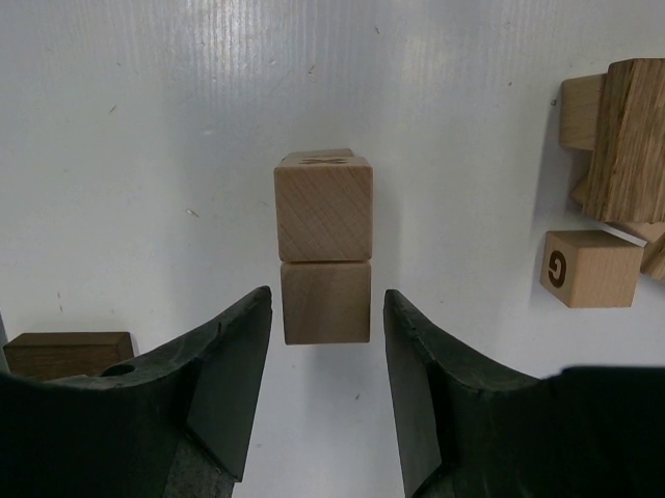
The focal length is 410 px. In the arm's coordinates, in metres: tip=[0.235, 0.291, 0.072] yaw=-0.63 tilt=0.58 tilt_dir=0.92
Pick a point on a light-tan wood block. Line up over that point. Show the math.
Light-tan wood block: pixel (324, 194)
Where the gripper would land: (326, 297)
Gap right in the image ≈ 0.001 m
Gap up in the image ≈ 0.040 m
Image right, in the arm's axes = (cos(yaw), sin(yaw)) = (cos(-0.63), sin(-0.63)) = (0.808, -0.589)
Image up, in the arm's axes = (-sin(yaw), cos(yaw)) = (0.589, 0.808)
Move = gap right * image right + gap up * image up = 0.001 * (0.808, -0.589) + 0.040 * (0.589, 0.808) = (0.024, 0.032) m
New position = tip + move = (0.235, 0.291) + (0.024, 0.032) = (0.259, 0.323) m
Length of the move = sqrt(0.024^2 + 0.032^2) = 0.040 m
Already lined up (within 0.02 m)? 0.040 >= 0.02, so no
